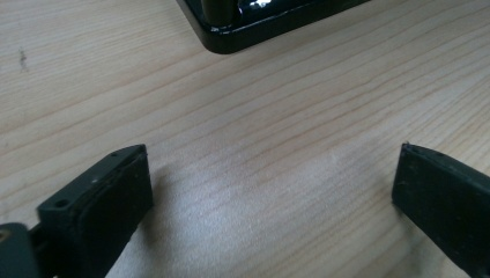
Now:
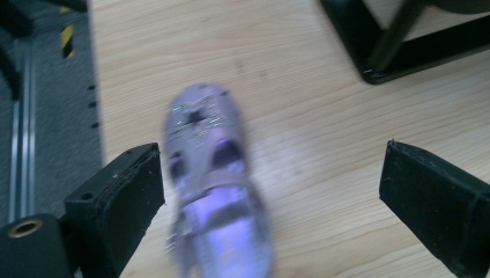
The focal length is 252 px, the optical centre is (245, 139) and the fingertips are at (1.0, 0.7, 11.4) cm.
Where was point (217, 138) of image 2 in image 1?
out of view
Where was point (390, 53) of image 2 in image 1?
out of view
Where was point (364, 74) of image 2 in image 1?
[212, 33]
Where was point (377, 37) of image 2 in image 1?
out of view
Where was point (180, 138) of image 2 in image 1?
out of view
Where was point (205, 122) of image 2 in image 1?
out of view
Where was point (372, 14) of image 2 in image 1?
out of view
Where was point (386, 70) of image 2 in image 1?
[236, 19]
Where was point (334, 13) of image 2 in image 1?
out of view
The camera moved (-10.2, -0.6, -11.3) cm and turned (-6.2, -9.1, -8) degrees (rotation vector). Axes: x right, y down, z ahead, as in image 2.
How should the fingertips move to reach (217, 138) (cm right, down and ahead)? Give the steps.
In image 1: out of view, so can't triangulate
Estimated depth: about 18.0 cm
Right of the camera = (x - centre x) * depth / focal length = (217 - 245) * 18.0 / 252 = -2.0 cm
Down from the camera = (y - centre y) * depth / focal length = (138 - 139) * 18.0 / 252 = -0.1 cm
Offset = (right, down, depth) - fingertips = (-2.0, -0.1, 18.0) - (1.0, 0.7, 11.4) = (-3.0, -0.8, 6.6) cm
Would closing now pinch that exact spot? no
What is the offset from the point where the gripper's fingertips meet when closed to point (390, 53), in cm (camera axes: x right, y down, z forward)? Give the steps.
In image 1: out of view, so can't triangulate
Estimated depth: about 20.4 cm
Right of the camera: about 11.9 cm
Down from the camera: about -7.0 cm
Offset = (right, down, depth) - fingertips = (11.9, -7.0, 20.4) - (1.0, 0.7, 11.4) = (10.9, -7.7, 9.0) cm
Would closing now pinch that exact spot? no
